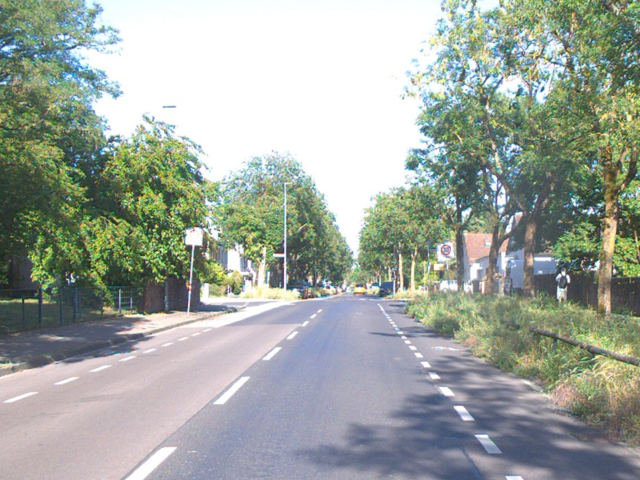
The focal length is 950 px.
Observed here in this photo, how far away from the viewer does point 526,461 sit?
25.1ft

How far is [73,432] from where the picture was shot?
9.15 metres

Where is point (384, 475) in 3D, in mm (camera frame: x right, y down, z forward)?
(480, 1678, 7052)

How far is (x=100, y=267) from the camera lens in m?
34.8

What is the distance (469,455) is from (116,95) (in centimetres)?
3223

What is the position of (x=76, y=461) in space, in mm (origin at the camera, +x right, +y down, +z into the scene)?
(-1942, 1687, 7658)

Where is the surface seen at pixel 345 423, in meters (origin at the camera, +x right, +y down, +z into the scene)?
(0.26, 1.76, 9.47)

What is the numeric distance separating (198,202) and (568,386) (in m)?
27.2

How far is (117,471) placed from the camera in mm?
7228

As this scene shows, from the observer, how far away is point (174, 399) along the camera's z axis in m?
11.4

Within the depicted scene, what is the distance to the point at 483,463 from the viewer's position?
24.8 feet

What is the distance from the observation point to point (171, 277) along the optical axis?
43951 mm

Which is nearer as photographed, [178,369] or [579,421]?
[579,421]

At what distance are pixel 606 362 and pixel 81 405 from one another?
6071 mm

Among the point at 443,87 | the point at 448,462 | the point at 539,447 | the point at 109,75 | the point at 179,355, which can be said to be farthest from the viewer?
the point at 109,75

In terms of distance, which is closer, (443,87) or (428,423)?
(428,423)

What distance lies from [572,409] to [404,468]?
434cm

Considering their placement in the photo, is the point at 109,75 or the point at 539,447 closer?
the point at 539,447

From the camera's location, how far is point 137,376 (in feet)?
47.7

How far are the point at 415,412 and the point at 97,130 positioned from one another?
22014mm

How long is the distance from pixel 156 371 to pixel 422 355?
18.1 feet

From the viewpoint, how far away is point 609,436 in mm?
9066

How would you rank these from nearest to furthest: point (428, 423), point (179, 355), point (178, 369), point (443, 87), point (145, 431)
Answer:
1. point (145, 431)
2. point (428, 423)
3. point (178, 369)
4. point (179, 355)
5. point (443, 87)
